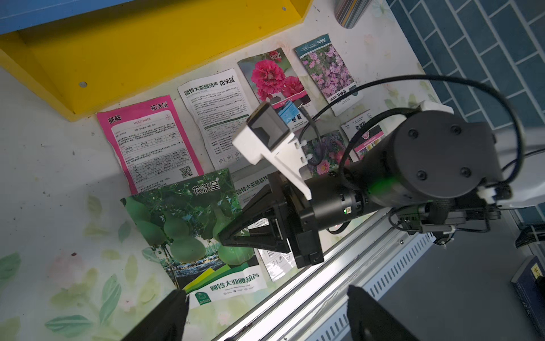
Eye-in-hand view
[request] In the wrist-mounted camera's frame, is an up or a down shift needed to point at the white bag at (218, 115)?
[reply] up
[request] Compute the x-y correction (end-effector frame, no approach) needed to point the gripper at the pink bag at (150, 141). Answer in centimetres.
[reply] left 18.6; up 0.4
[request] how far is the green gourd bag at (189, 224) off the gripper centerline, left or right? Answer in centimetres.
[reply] left 7.6
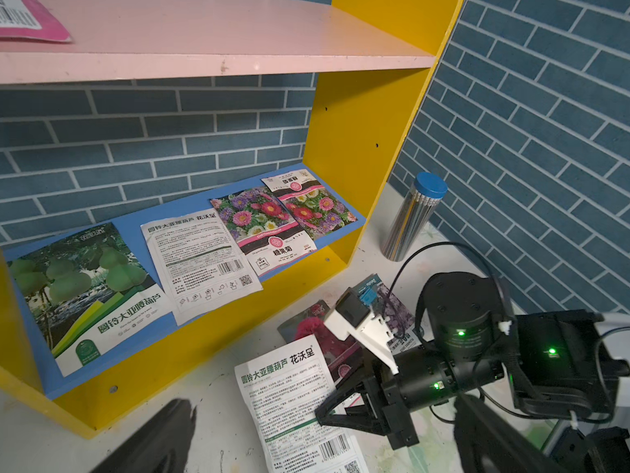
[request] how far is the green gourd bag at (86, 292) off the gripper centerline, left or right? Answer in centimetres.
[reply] left 27.4
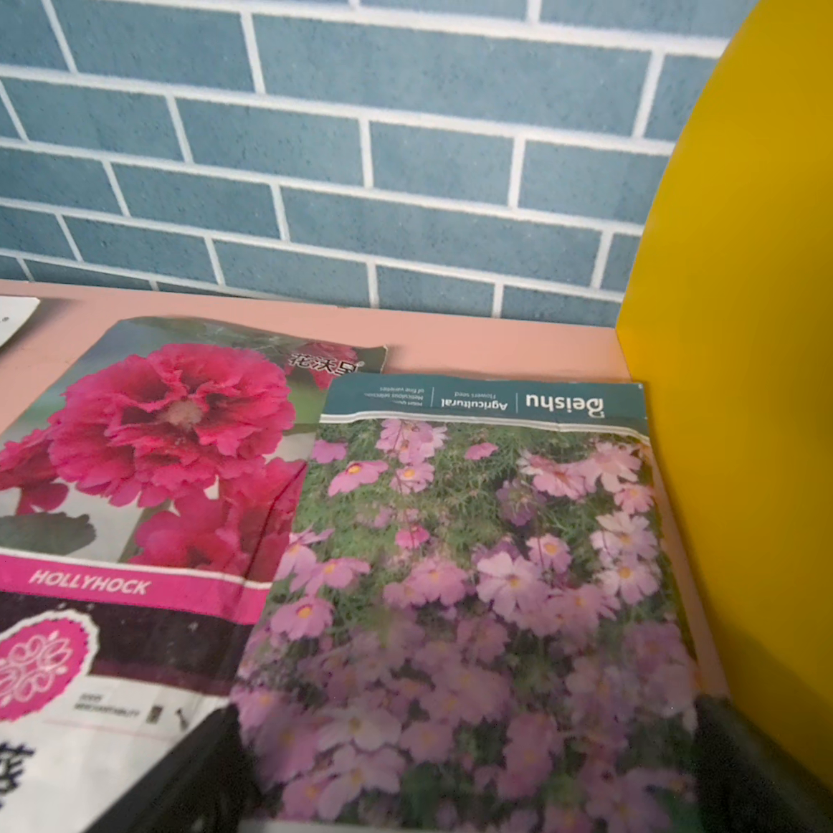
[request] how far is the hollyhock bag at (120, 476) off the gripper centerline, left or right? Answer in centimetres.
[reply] left 10.4
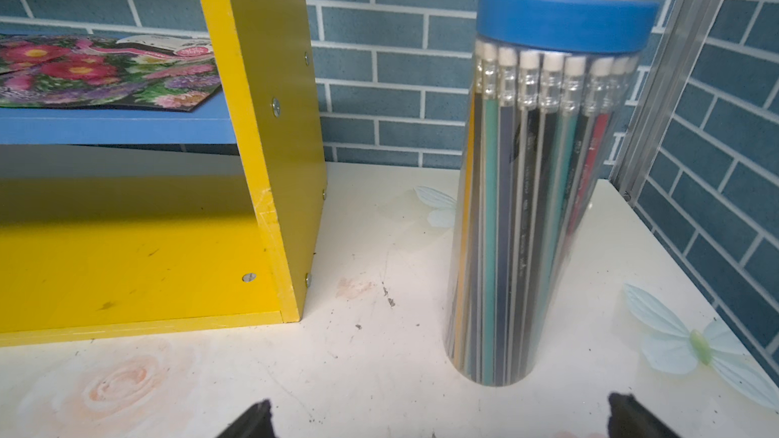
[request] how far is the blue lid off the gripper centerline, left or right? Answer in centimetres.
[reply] right 4.3
